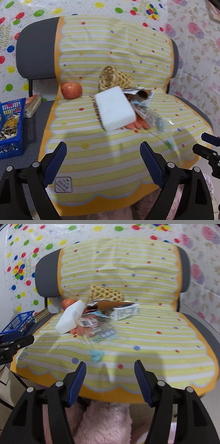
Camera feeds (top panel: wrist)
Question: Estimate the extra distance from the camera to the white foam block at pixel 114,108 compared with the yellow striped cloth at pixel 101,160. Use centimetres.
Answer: 5.6

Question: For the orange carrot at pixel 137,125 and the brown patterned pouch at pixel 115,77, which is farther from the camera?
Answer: brown patterned pouch

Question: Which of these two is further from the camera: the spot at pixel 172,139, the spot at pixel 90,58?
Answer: spot at pixel 90,58

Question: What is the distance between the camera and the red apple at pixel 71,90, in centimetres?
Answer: 33.7

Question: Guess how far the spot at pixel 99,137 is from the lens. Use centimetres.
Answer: 20.8

